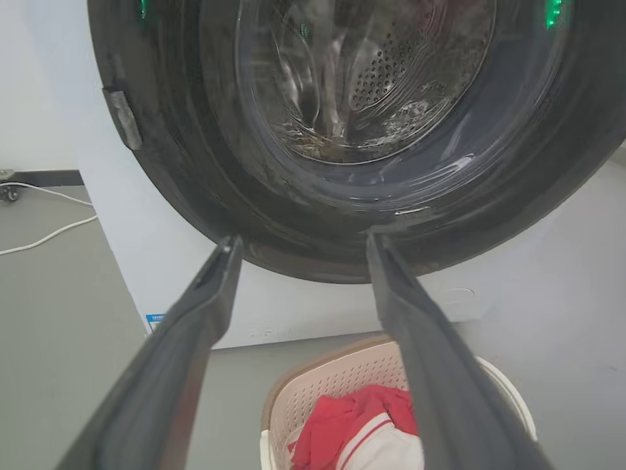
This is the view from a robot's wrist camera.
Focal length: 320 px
depth check: the point at (x=386, y=67) vs the point at (x=115, y=62), which is farther

the point at (x=386, y=67)

For this image, is the camera closer to the point at (x=531, y=47) or not, when compared with the point at (x=420, y=130)? Return a boolean.

true

What's the z-distance of the point at (x=598, y=153) from the camera?

roughly 34.3 cm

distance camera the point at (x=619, y=436)

roughly 52.8 cm

Give the depth of the point at (x=202, y=214) relative to the camera.

roughly 33.0 cm

How much distance lies between the point at (x=420, y=130) and the point at (x=619, y=436), point to point?

roughly 63.5 cm

